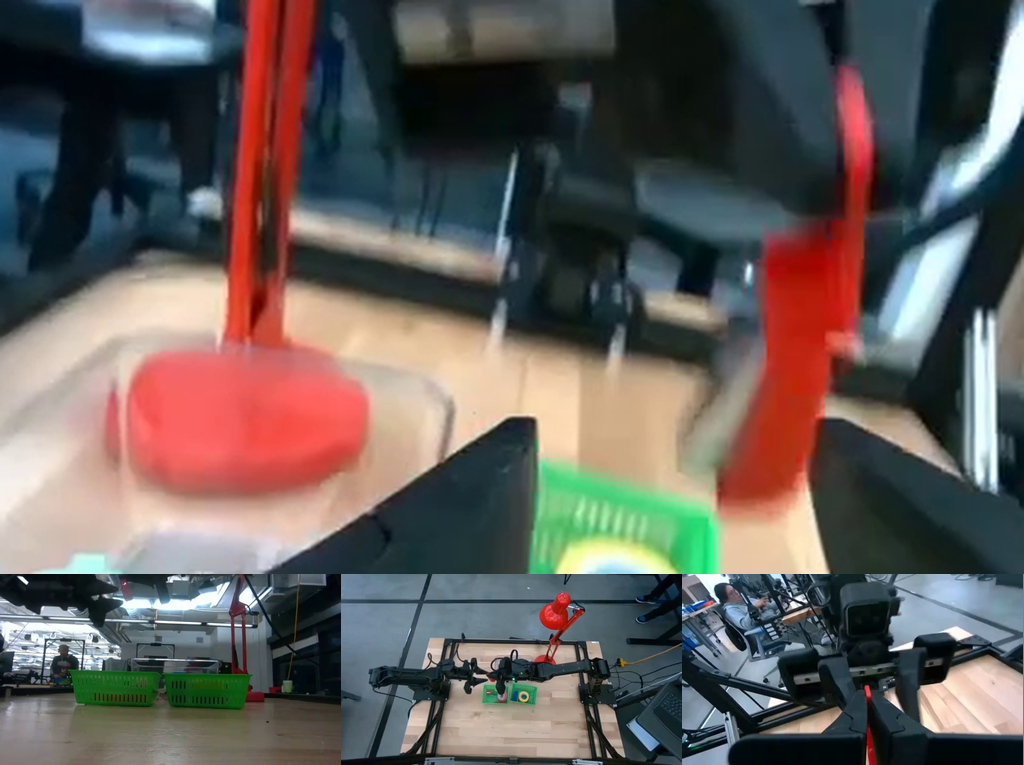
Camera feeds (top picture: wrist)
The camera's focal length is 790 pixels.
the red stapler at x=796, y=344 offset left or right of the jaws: 1.8cm to the right
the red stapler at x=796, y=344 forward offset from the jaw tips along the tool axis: 0.8cm
